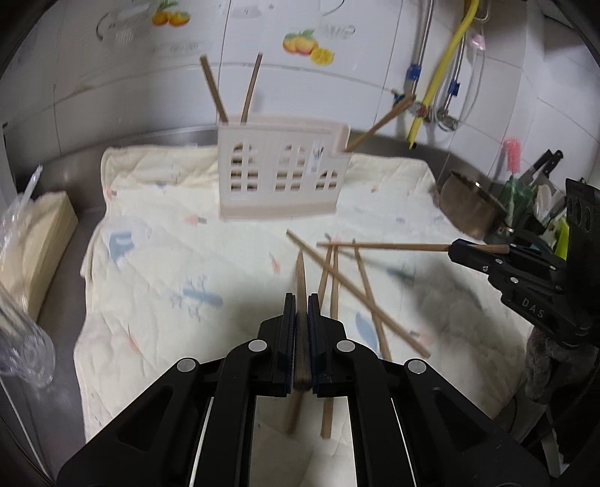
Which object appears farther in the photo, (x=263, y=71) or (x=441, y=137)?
(x=441, y=137)

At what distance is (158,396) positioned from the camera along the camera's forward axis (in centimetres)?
4.6

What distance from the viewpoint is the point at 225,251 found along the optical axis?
0.282 metres

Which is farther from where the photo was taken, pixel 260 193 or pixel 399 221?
pixel 399 221

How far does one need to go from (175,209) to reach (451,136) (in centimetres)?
75.1

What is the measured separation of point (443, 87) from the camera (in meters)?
0.394

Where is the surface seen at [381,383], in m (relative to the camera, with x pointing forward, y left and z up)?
(0.056, -0.023, -0.041)

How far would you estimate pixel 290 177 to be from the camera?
12.21 inches

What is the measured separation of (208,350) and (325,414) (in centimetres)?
11.9

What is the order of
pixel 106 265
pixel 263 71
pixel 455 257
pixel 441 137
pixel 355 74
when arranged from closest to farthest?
pixel 455 257, pixel 106 265, pixel 263 71, pixel 355 74, pixel 441 137

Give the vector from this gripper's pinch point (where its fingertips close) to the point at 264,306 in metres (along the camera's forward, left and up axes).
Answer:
(0.103, 0.039, -0.033)

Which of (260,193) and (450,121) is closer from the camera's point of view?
(260,193)

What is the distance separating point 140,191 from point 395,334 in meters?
0.422

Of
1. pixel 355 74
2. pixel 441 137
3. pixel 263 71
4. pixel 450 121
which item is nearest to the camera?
pixel 263 71

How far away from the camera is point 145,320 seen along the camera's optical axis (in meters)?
0.187

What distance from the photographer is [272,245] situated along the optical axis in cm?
30.5

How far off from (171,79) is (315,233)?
0.348 meters

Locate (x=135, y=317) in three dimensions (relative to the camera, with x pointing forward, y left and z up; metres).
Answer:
(0.185, 0.173, -0.079)

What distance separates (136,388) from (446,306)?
372 mm

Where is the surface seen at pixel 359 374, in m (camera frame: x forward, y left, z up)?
(0.060, -0.017, -0.040)

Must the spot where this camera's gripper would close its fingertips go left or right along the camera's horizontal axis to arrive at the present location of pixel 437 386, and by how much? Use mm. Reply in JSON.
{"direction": "right", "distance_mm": 40}

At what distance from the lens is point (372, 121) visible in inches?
17.66

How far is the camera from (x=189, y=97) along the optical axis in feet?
0.960

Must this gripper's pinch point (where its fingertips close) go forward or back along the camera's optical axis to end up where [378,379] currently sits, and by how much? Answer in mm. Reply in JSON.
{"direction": "back", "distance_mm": 73}

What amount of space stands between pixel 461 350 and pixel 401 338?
9.3cm

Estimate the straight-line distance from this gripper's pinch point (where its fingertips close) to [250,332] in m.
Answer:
0.106

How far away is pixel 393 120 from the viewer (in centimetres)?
46.1
